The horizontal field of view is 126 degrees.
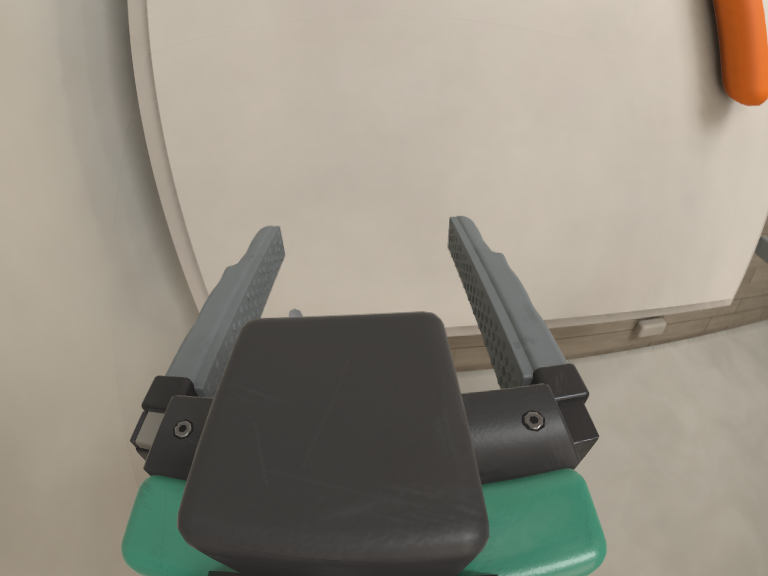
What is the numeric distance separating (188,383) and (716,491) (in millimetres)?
2011

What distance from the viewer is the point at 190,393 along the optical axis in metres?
0.077

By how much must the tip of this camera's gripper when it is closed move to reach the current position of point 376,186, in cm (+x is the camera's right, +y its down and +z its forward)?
(0.3, -6.3, 13.0)

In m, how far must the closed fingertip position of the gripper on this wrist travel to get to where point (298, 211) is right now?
0.162

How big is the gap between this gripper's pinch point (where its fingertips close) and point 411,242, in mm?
167

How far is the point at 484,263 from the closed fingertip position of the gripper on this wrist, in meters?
0.065

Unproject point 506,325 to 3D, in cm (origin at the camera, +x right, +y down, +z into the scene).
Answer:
(3.5, 1.1, 9.6)

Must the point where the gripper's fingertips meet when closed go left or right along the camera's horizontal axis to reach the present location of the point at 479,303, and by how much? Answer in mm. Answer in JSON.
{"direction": "right", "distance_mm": 42}

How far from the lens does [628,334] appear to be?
5.384 feet

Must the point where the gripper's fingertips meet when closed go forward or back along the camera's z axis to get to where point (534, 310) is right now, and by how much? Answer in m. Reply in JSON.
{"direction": "back", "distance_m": 0.066}

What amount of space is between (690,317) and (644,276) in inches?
80.89

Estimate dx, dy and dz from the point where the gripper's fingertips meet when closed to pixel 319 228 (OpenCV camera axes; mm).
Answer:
(-51, -30, 150)

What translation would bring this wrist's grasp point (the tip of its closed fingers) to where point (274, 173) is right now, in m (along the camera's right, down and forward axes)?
(-0.087, -0.075, 0.118)

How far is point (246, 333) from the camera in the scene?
48mm

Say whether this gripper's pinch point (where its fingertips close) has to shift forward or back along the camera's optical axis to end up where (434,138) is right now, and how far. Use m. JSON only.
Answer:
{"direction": "forward", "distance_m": 0.106}

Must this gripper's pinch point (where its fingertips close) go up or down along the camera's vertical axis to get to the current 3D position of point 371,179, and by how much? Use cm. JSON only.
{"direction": "up", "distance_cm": 6.9}

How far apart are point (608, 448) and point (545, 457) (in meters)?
1.692

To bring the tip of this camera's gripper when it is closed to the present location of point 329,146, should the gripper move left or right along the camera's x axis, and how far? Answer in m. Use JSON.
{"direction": "left", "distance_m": 0.037}

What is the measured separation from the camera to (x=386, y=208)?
0.308 meters

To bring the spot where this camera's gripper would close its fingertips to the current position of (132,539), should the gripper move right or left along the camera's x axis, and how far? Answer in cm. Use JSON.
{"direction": "left", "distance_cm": 3.2}
